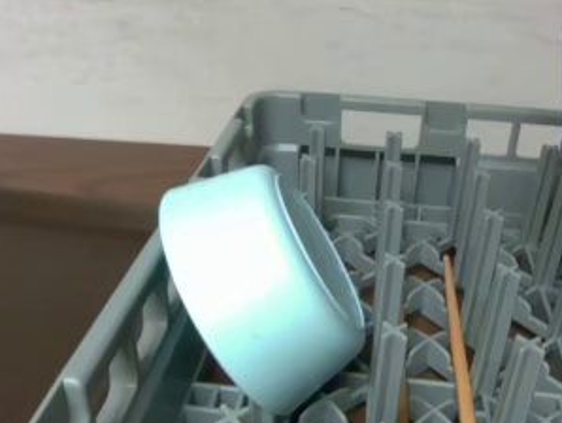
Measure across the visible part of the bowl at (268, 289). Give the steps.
True size ≈ 10.2 cm
Edge pixels: (205, 179), (320, 386)
Apparent size = √((320 − 205)² + (386 − 179)²) = 237 px
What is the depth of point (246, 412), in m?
0.27
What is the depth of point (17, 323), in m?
0.37
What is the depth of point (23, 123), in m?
0.63
